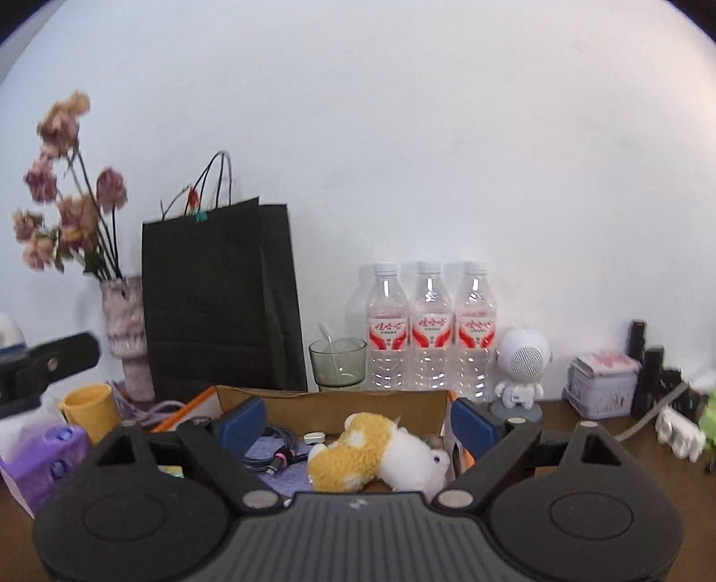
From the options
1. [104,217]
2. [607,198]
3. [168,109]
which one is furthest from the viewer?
[168,109]

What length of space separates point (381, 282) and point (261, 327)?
184mm

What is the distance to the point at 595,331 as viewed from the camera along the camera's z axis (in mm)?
457

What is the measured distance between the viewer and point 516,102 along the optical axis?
1.311 feet

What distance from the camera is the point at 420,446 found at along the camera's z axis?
0.306m

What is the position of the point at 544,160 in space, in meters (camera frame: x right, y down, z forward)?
(0.286, -0.252, 0.415)

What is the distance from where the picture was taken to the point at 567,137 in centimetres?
39.5

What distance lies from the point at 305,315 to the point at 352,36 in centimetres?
50.8

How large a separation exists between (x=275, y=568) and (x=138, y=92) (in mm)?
905

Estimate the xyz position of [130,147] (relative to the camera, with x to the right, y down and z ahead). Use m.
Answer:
(-0.519, -0.398, 0.540)

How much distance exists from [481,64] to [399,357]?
49.7 centimetres

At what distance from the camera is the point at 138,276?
50.5 centimetres

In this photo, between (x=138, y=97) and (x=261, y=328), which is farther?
(x=138, y=97)

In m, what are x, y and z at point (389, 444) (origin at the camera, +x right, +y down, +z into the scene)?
(0.029, 0.119, 0.309)

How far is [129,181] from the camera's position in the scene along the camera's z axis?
0.558 m

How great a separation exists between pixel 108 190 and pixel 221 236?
0.737 ft

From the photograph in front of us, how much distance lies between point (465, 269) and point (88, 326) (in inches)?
36.72

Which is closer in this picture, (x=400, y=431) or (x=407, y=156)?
(x=400, y=431)

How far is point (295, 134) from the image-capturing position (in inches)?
18.88

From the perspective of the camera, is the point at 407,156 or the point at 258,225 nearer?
the point at 258,225

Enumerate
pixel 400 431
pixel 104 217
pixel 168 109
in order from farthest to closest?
pixel 168 109
pixel 104 217
pixel 400 431

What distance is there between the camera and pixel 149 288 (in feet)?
1.549

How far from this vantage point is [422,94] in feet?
1.402
